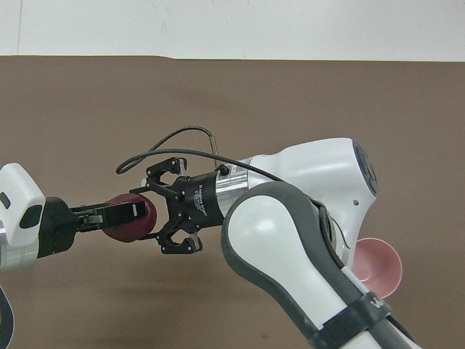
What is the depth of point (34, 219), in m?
0.474
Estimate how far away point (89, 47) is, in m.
0.933
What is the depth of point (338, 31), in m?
0.950
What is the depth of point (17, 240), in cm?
47.2
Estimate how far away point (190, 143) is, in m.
0.901
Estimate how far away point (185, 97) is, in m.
0.910
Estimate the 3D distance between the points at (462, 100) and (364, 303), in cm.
81.6
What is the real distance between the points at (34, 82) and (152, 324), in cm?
58.8
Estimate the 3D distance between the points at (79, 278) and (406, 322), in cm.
67.9
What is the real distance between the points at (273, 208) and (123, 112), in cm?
61.9
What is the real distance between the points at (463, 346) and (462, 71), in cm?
59.9
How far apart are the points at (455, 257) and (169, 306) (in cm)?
61.2
